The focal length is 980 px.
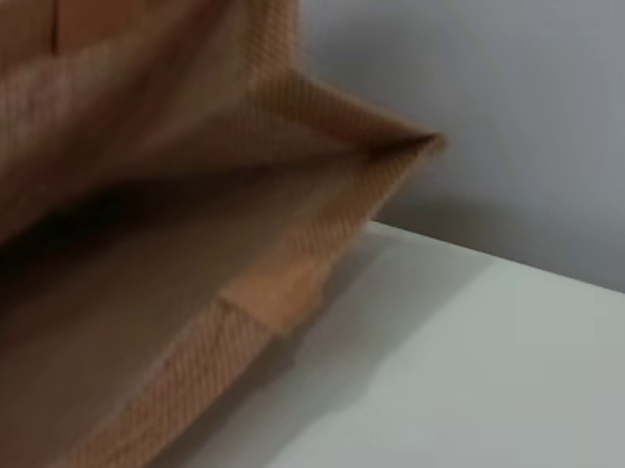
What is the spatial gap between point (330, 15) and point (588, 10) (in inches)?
5.38

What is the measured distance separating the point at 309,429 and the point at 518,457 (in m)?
0.065

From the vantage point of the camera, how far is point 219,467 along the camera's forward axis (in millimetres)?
310

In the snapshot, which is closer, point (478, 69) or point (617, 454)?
point (617, 454)

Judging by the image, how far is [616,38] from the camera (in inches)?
15.32

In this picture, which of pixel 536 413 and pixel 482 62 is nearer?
pixel 536 413

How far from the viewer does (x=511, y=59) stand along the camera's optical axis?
424 mm

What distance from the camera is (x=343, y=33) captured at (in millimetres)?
486

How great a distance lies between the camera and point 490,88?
1.428ft

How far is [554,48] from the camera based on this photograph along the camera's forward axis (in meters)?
0.408

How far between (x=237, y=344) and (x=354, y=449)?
5.1 cm

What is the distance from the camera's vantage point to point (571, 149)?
41.9cm

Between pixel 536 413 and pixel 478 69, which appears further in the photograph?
pixel 478 69

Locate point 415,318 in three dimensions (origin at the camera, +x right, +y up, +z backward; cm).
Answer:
(3.7, -3.1, -36.0)

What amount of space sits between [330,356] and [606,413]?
0.093m

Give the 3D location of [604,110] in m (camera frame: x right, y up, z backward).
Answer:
(0.114, 0.049, -0.402)

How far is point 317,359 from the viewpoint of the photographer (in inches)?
13.78

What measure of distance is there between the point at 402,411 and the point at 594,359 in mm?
66

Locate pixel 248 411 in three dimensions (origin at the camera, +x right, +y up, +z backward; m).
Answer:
(-0.021, -0.060, -0.331)

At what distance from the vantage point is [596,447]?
11.78 inches

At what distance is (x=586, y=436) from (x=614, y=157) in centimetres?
14.4
